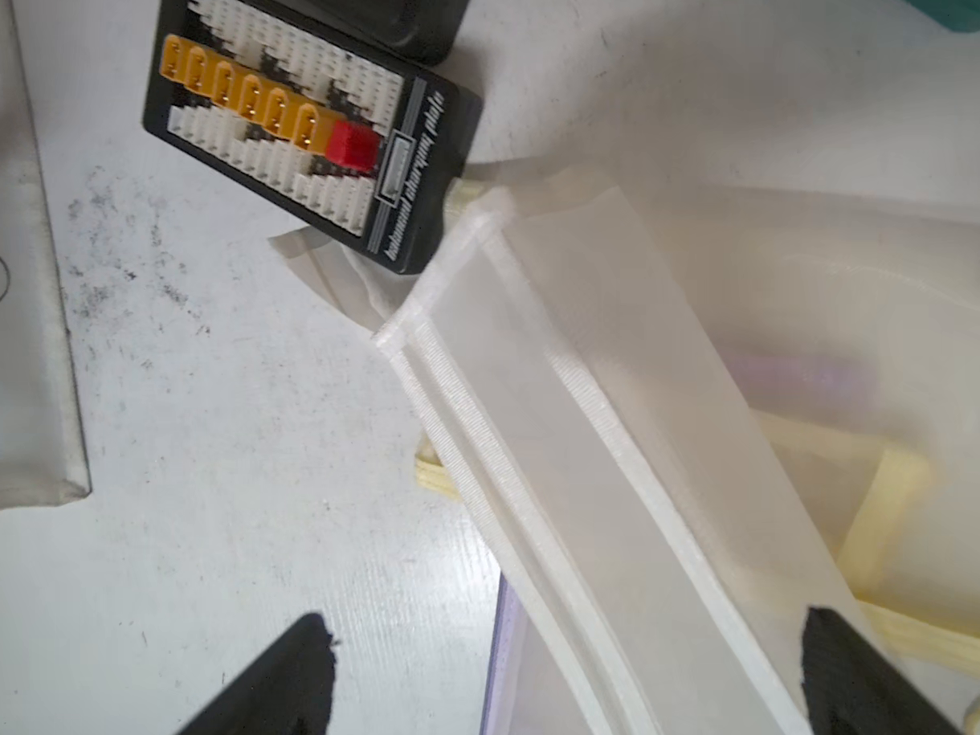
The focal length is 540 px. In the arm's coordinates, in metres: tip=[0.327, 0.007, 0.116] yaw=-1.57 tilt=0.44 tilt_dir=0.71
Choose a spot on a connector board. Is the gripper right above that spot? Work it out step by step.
Connector board: at (299, 110)
Where the gripper would land: (647, 446)
Offset right in the picture ≈ -0.128 m
Offset up in the picture ≈ 0.114 m
Picture right, in the arm's axes = (cos(yaw), sin(yaw)) = (cos(-1.57), sin(-1.57)) = (0.001, -1.000)
Picture up, in the arm's axes = (-sin(yaw), cos(yaw)) = (1.000, 0.001)
Move = offset right × picture right + offset up × picture up = -0.128 × (0.001, -1.000) + 0.114 × (1.000, 0.001) = (0.114, 0.128) m
New position = tip + move = (0.327, 0.007) + (0.114, 0.128) = (0.441, 0.135) m
Distance to move = √(0.114² + 0.128²) = 0.171 m
Lined up (within 0.02 m)? 0.171 ≥ 0.02, so no
